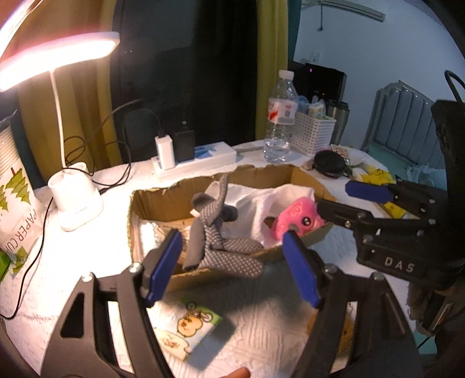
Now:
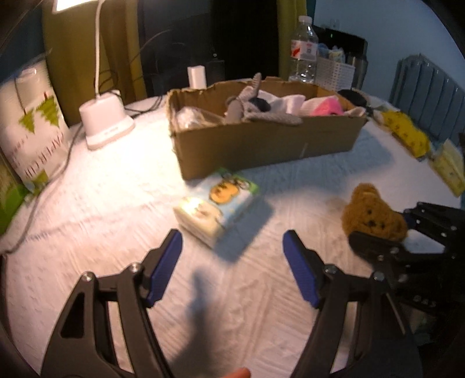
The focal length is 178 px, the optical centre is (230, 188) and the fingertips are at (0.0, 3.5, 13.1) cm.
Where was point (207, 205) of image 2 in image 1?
[176, 337]
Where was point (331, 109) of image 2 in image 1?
[304, 213]
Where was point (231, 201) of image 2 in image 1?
[196, 334]
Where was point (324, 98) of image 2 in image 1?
[297, 194]
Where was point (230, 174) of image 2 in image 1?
[194, 305]
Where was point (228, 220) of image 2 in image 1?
[195, 348]
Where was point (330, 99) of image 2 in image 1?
[304, 197]
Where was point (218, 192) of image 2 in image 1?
[184, 325]
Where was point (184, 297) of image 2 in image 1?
out of view
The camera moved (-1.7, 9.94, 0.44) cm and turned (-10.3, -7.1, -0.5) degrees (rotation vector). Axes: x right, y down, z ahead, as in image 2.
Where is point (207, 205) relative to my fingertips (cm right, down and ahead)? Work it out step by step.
Match in image 1: (176, 337)
Lens distortion: too large to triangulate
Estimated depth ≈ 13.8 cm
Right of the camera = (x - centre x) * depth / focal length = (207 - 230) * 13.8 / 178 = -1.8 cm
Down from the camera = (y - centre y) * depth / focal length = (205 - 188) * 13.8 / 178 = 1.3 cm
From the fingertips = (right, down, depth) - fingertips = (-1.8, 1.3, 13.8) - (0.0, 3.5, 13.1) = (-1.8, -2.2, 0.7) cm
Between the fingers? no
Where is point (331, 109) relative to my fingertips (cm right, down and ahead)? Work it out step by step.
Match in image 1: (304, 213)
Lens distortion: too large to triangulate
Estimated depth ≈ 19.2 cm
Right of the camera ≈ 13.3 cm
Down from the camera ≈ -10.3 cm
From the fingertips = (right, down, depth) - fingertips = (13.3, -10.3, 19.2) - (0.0, 3.5, 13.1) = (13.3, -13.8, 6.1) cm
Between the fingers? no
